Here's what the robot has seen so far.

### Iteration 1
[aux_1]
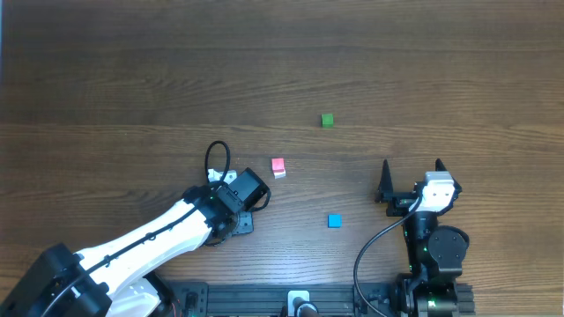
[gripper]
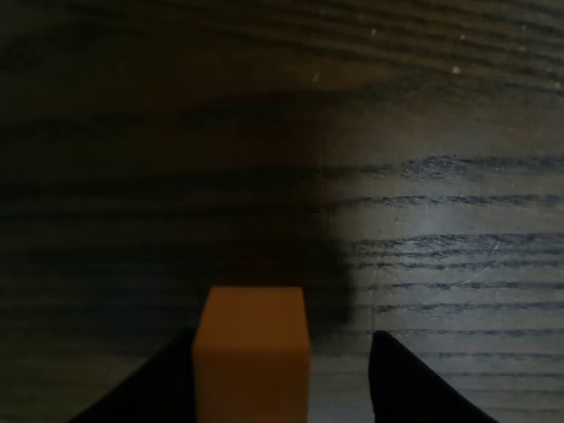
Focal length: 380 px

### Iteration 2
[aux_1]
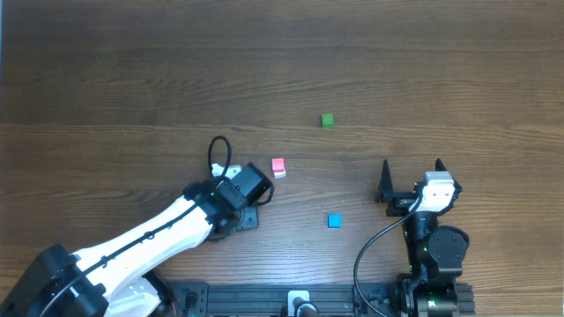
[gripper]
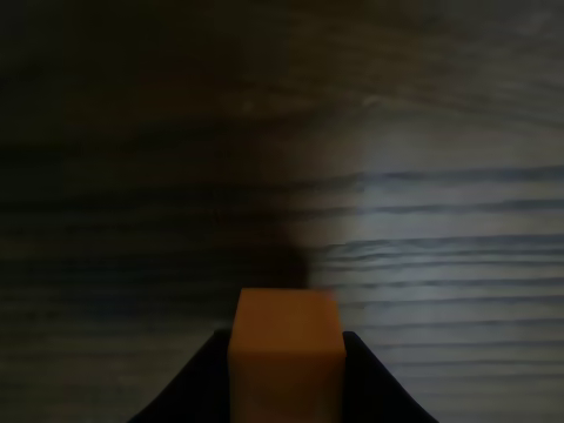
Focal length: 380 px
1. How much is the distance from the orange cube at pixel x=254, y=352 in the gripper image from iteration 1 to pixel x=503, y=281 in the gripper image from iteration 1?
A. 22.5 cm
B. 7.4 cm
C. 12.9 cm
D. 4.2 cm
B.
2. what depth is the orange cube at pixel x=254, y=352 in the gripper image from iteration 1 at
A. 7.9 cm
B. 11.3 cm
A.
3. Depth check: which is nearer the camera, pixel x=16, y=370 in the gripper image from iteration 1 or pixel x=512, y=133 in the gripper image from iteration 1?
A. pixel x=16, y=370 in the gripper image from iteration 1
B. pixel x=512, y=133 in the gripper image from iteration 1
B.
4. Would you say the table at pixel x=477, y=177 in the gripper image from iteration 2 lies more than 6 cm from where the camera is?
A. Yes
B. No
A.
